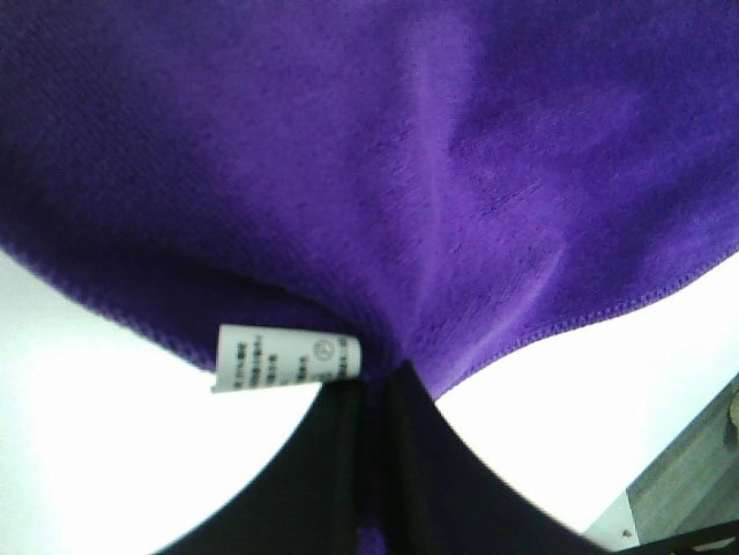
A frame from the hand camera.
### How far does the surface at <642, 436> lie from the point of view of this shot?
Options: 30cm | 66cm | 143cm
30cm

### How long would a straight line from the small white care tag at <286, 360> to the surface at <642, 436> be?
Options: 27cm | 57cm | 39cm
27cm

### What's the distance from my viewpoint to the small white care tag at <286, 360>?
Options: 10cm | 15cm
10cm

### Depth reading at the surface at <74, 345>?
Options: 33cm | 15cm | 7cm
15cm

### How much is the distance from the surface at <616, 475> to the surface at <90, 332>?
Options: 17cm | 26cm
26cm

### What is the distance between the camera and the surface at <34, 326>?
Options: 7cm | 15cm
15cm

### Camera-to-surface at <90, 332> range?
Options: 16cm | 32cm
16cm

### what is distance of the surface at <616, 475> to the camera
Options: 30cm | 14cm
30cm

